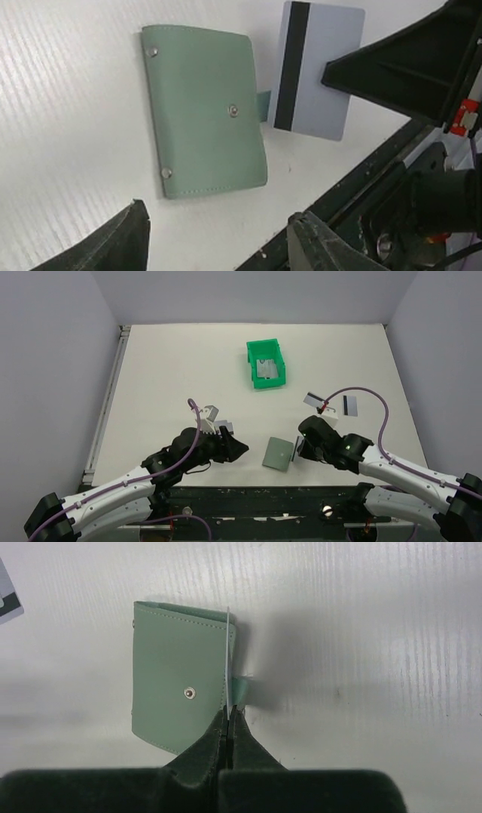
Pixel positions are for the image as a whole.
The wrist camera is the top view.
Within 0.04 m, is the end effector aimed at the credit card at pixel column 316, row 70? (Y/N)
N
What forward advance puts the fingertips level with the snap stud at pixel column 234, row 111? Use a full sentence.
Projected onto the approach axis, the distance from the fingertips to the snap stud at pixel column 234, row 111 comes to 13.8 cm.
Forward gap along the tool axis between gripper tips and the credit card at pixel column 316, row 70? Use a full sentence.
Ignoring sideways offset, the credit card at pixel column 316, row 70 is ahead of the fingertips along the approach axis by 15.9 cm.
